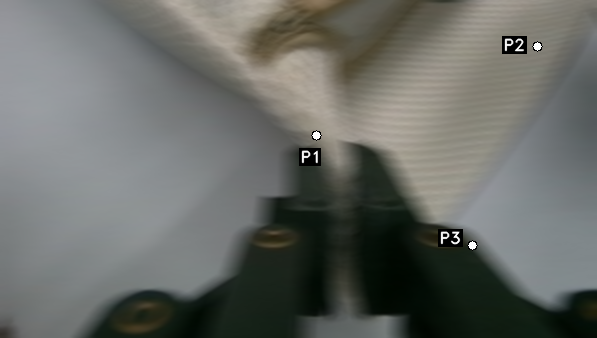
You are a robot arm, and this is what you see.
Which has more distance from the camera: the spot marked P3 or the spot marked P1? The spot marked P1
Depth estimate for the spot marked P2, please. 0.179 m
